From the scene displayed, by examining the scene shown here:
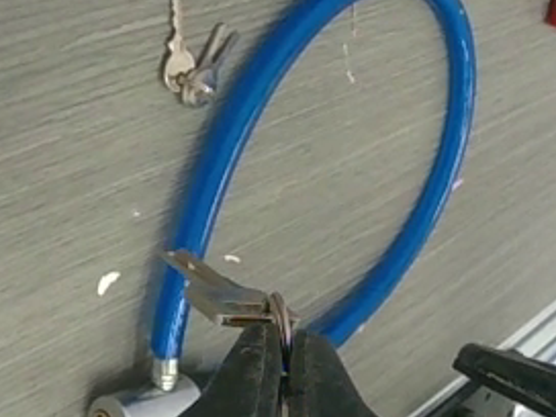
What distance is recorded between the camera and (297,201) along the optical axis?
15.45 inches

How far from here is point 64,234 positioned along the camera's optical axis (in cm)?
30.2

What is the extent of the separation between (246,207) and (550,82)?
26.6cm

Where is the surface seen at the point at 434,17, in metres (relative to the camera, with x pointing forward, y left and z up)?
(0.425, -0.075, 0.091)

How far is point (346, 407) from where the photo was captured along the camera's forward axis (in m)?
0.102

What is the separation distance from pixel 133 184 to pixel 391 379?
0.841 ft

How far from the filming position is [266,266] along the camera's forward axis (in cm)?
39.3

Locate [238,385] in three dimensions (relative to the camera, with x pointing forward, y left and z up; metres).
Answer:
(0.112, 0.005, -0.023)

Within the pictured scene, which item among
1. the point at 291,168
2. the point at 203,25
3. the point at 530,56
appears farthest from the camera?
the point at 530,56

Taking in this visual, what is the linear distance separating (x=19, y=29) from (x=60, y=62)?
0.018m

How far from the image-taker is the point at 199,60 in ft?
1.053

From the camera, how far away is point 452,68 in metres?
0.446

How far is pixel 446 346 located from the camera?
0.560 metres

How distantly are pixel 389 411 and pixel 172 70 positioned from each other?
11.75 inches

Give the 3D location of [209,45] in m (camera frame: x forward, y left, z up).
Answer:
(0.322, 0.025, 0.058)

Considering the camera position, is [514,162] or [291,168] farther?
[514,162]

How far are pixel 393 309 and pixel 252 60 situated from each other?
204 millimetres

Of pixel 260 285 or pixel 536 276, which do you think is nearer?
pixel 260 285

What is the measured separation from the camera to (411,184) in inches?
18.19

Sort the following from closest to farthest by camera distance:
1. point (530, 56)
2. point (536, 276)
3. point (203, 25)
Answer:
point (203, 25)
point (530, 56)
point (536, 276)

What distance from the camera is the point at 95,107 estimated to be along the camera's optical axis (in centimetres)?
29.5

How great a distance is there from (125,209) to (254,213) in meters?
0.071
